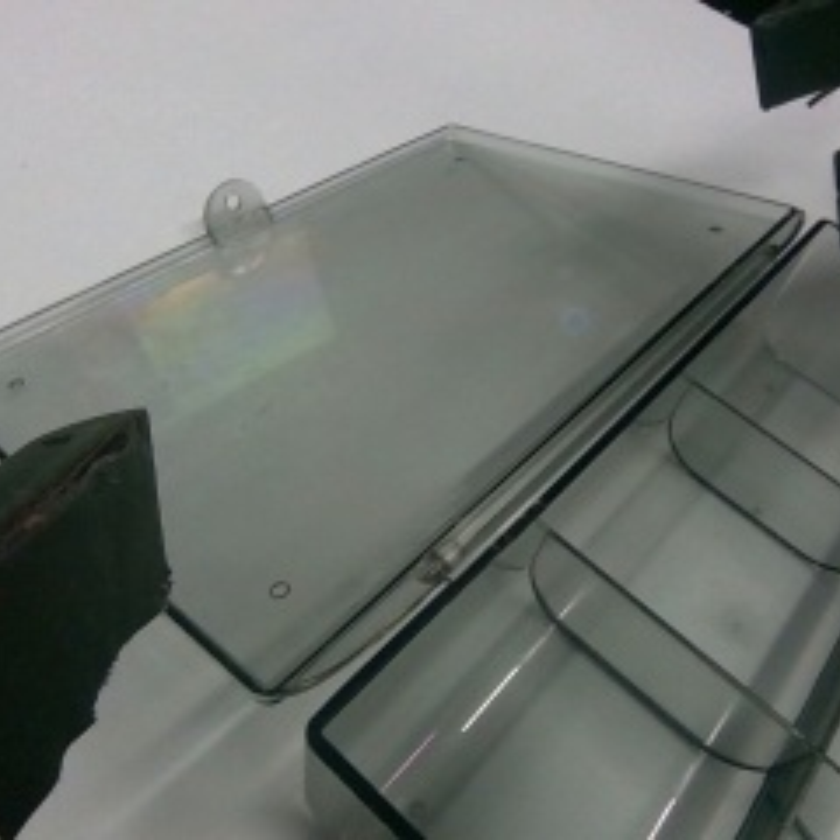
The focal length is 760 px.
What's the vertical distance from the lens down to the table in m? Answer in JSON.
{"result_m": 0.145}
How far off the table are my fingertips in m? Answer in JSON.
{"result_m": 0.057}
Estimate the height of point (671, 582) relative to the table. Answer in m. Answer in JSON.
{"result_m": 0.000}
